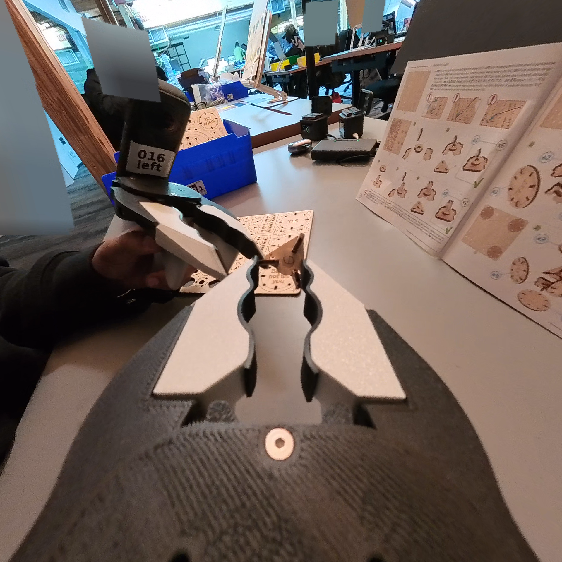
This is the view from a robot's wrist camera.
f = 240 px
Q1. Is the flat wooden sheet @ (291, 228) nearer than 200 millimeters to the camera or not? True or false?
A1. false

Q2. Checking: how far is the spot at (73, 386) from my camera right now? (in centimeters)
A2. 23.0 centimeters

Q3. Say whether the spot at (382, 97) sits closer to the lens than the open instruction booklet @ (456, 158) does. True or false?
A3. false

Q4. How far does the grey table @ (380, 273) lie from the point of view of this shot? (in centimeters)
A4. 25.9 centimeters

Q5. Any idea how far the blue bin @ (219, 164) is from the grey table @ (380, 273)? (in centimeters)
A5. 38.4 centimeters

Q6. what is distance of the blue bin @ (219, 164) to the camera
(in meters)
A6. 0.468 meters

